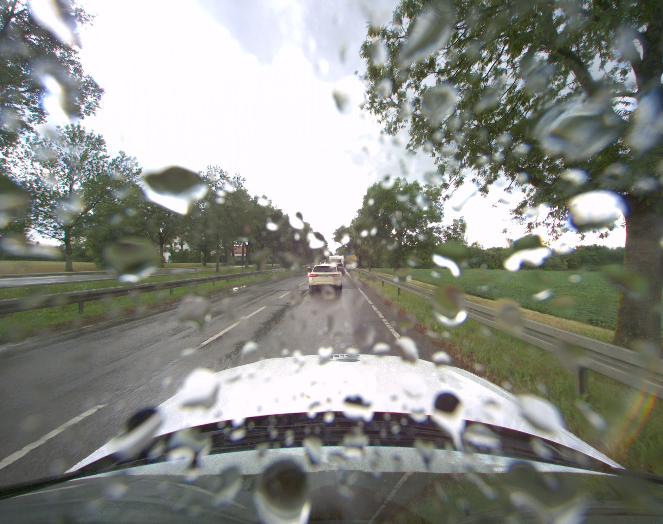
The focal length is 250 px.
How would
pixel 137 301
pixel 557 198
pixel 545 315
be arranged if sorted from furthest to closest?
pixel 545 315 → pixel 137 301 → pixel 557 198

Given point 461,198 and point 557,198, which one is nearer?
point 557,198

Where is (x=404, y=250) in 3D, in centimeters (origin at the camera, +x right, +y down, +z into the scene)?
(568, -82, 2072)

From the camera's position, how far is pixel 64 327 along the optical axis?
6.04 metres

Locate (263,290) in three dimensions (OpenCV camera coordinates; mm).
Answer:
(-4021, 1624, 13765)

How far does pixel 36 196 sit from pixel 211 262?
182 feet

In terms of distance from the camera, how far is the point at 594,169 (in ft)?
14.9

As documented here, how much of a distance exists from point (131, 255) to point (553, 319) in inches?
1516

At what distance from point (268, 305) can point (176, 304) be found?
12.1 ft

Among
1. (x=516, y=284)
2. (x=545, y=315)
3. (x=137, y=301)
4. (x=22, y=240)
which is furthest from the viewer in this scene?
(x=22, y=240)

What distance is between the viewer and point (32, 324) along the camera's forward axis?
19.3 feet

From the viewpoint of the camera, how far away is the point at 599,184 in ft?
12.9

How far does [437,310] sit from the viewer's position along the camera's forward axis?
285 inches

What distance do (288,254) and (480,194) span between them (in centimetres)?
4606

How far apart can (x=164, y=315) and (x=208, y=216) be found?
79.5 feet

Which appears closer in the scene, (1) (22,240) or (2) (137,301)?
(2) (137,301)

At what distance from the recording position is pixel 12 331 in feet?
17.9

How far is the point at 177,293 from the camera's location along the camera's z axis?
1185 cm

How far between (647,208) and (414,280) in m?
30.9

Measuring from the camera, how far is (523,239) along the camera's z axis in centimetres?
940

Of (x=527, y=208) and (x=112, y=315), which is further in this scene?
(x=112, y=315)

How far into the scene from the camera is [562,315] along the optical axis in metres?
12.9

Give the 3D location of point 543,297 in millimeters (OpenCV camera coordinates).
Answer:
(15709, 2726, 18744)
